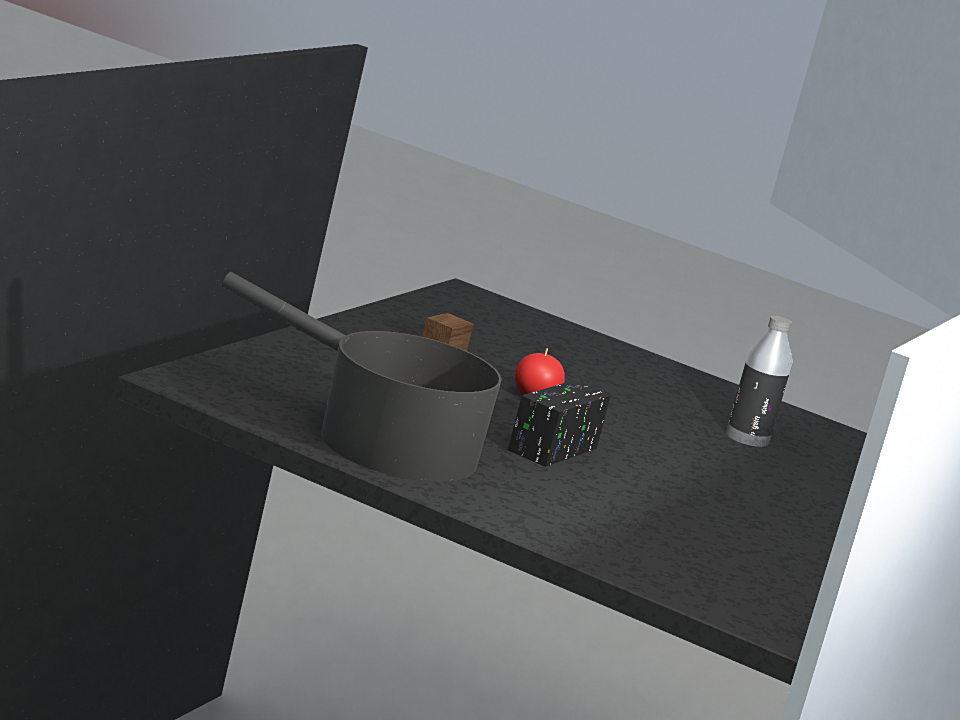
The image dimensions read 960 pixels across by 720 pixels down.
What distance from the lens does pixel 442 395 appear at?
9.322ft

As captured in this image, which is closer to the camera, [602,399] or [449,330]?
[602,399]

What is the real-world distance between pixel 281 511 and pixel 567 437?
196.8 cm

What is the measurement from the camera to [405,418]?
284.7cm

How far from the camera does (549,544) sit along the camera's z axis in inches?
109.42

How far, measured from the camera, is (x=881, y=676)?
293.4 centimetres

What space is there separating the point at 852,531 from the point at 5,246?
117.4 centimetres

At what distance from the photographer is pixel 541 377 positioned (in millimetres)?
3234

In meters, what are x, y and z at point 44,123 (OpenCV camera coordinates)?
(-0.550, -0.299, 3.079)

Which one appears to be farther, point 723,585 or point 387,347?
point 387,347

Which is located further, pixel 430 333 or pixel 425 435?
pixel 430 333

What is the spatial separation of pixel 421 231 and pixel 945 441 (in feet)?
15.069

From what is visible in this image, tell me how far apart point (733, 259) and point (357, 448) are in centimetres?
514.5

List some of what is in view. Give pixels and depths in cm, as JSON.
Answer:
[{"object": "bottle", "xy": [762, 386], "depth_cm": 328.1}, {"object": "pot", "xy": [392, 409], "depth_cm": 284.6}]

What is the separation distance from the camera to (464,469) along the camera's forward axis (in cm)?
291.0

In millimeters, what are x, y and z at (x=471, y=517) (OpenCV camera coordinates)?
(-10, 181, 2802)

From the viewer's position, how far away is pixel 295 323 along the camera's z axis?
295.9cm

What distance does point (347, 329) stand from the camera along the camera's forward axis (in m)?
3.371
